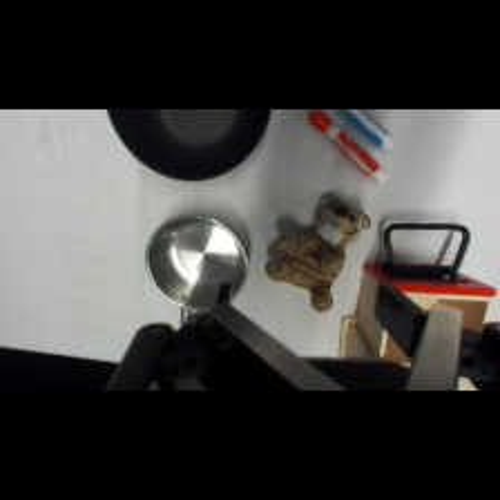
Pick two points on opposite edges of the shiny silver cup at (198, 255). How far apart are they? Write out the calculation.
Real span: about 12.8 cm
Edges: (162, 292), (227, 227)
Span in the image = sqrt((227 - 162)^2 + (292 - 227)^2) = 92 px
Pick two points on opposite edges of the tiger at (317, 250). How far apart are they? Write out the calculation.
Real span: about 12.5 cm
Edges: (294, 284), (351, 203)
Span in the image = sqrt((351 - 294)^2 + (284 - 203)^2) = 99 px
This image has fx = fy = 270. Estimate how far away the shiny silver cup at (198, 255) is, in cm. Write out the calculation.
Distance = focal length * real span / span in the image = 270 * 12.8 / 92 = 37.6 cm
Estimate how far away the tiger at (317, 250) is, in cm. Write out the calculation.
Distance = focal length * real span / span in the image = 270 * 12.5 / 99 = 34.1 cm
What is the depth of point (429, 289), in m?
0.31
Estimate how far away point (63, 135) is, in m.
0.35
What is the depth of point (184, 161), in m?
0.33
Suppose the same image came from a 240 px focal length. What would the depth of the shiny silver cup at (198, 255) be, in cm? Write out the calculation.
Distance = focal length * real span / span in the image = 240 * 12.8 / 92 = 33.4 cm
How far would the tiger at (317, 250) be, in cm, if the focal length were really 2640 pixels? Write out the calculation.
Distance = focal length * real span / span in the image = 2640 * 12.5 / 99 = 333.3 cm
